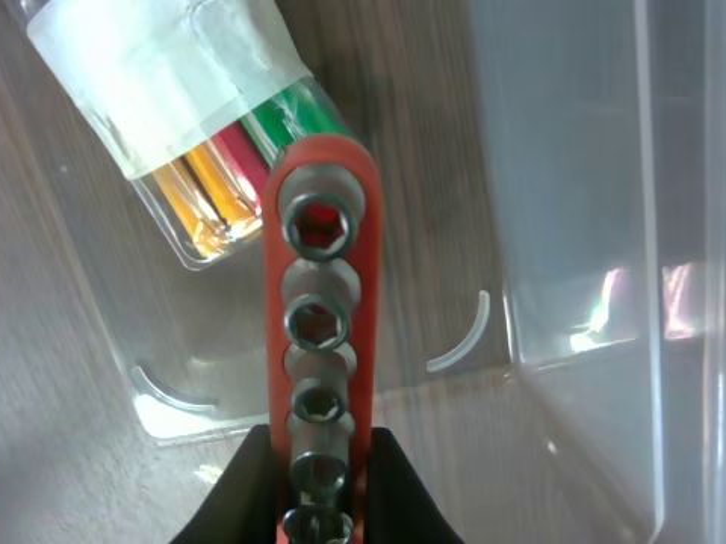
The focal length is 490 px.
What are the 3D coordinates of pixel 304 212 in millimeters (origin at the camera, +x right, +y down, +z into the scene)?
(-8, -8, 68)

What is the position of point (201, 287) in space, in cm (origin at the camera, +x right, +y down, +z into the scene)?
(-6.3, 0.6, 18.8)

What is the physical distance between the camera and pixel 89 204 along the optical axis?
0.175 m

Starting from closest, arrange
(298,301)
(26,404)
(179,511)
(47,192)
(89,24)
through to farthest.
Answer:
(298,301) → (89,24) → (47,192) → (26,404) → (179,511)

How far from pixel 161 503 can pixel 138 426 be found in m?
0.043

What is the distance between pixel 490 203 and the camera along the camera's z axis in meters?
0.184

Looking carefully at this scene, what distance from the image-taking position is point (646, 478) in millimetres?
225

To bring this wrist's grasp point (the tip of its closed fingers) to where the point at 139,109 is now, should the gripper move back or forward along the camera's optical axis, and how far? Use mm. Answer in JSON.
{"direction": "forward", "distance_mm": 37}

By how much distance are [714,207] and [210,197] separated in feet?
0.586

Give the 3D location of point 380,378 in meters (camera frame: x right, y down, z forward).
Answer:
(0.007, 0.044, 0.204)

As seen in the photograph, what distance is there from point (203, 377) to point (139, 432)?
42 millimetres

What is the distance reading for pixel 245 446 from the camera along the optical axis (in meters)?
0.080

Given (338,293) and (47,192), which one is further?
(47,192)

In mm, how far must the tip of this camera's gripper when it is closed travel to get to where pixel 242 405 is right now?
120

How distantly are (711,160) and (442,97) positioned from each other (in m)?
0.098

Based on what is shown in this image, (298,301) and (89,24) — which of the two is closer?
(298,301)

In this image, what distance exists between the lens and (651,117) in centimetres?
17.8

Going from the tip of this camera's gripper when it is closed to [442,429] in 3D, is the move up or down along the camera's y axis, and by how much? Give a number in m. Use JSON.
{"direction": "down", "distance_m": 0.033}

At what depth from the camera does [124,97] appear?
131 mm

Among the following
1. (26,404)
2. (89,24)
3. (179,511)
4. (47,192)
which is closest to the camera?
(89,24)

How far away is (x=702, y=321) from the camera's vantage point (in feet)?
0.665

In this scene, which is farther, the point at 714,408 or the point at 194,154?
the point at 714,408

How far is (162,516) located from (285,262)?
208 millimetres

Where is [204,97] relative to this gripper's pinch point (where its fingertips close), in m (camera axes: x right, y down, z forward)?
(-0.034, -0.083, 0.036)

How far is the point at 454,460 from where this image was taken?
0.714 ft

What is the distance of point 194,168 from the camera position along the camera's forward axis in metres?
0.144

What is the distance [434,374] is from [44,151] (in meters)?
0.173
